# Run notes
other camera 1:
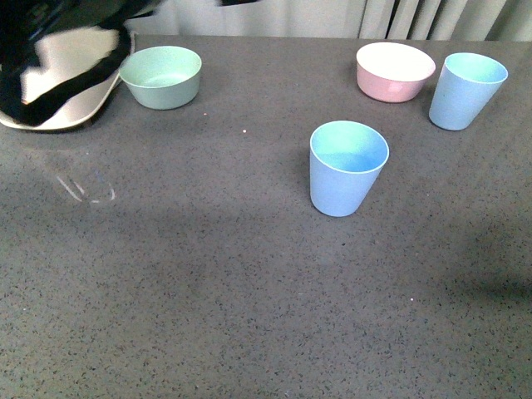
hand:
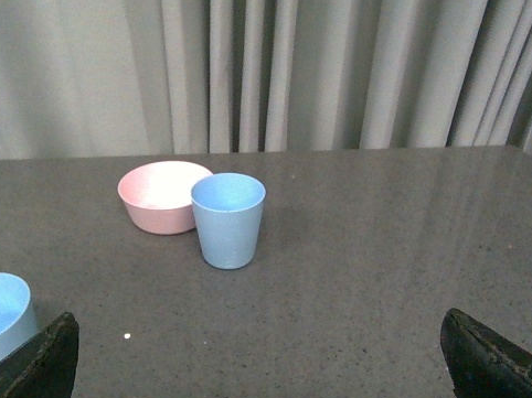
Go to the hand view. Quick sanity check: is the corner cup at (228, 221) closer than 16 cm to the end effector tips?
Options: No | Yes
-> No
